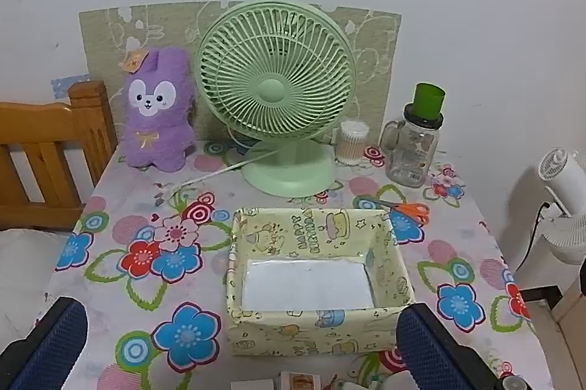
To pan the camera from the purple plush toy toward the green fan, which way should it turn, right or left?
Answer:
right
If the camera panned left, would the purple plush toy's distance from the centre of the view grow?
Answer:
no
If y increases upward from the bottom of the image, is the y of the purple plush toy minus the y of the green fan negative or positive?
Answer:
negative
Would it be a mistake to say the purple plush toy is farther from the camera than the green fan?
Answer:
no
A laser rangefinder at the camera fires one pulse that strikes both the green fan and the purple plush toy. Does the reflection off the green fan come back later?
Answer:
no
